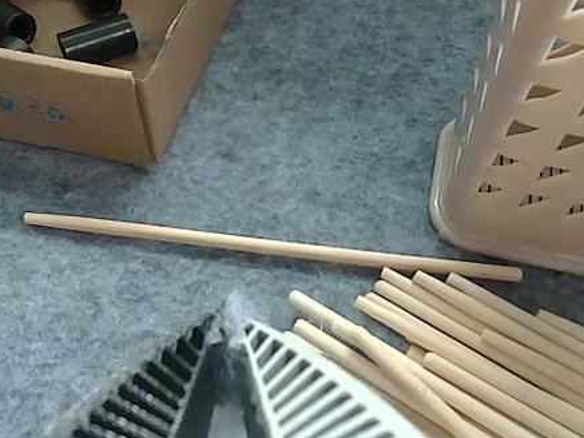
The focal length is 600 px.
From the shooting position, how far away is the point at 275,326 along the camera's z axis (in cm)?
21.9

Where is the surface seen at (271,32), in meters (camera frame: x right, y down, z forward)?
(-0.011, -0.097, 0.315)

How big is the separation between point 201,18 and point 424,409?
18.6cm

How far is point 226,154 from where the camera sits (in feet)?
0.88

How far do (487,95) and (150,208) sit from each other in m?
0.14

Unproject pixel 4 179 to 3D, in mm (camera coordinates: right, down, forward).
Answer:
(-123, -17, 254)

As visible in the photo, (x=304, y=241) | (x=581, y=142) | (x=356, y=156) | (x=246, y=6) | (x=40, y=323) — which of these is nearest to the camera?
(x=581, y=142)

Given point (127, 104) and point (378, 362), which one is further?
point (127, 104)

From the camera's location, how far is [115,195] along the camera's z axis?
0.25 m

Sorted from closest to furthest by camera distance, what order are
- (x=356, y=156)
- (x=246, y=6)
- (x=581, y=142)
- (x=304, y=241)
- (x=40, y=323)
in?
(x=581, y=142), (x=40, y=323), (x=304, y=241), (x=356, y=156), (x=246, y=6)

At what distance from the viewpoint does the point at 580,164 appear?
0.637ft

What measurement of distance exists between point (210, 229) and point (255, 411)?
0.472 feet

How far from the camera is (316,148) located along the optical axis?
0.886 feet

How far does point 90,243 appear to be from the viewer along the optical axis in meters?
0.24

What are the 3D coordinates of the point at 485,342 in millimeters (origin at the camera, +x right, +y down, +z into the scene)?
(67, 43, 213)

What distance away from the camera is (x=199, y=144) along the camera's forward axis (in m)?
0.27

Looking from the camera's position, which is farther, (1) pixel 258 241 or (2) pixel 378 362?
(1) pixel 258 241

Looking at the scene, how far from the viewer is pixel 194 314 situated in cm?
22.1

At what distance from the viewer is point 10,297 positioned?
22.3 cm

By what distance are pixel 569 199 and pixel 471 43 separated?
136 millimetres

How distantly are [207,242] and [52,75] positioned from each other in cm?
8.5

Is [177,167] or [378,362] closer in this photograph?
[378,362]

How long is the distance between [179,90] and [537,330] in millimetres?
171
